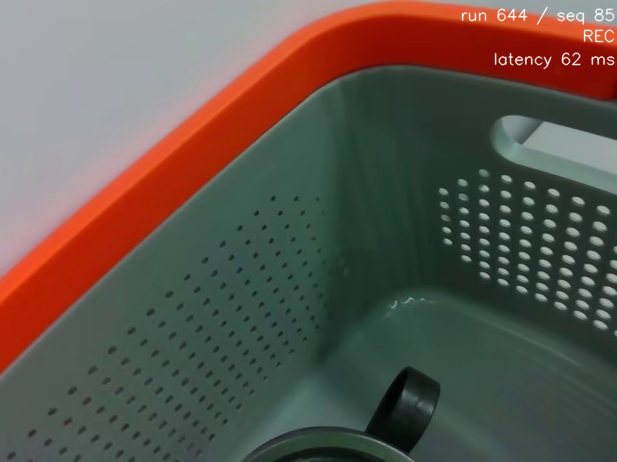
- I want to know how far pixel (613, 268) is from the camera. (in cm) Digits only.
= 25.7
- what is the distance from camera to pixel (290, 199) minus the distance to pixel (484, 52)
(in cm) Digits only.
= 5.1
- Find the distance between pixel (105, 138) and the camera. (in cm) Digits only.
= 20.3
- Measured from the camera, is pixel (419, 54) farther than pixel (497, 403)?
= No
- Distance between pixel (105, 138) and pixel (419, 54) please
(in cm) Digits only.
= 12.2
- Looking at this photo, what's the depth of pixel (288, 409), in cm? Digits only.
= 34.1
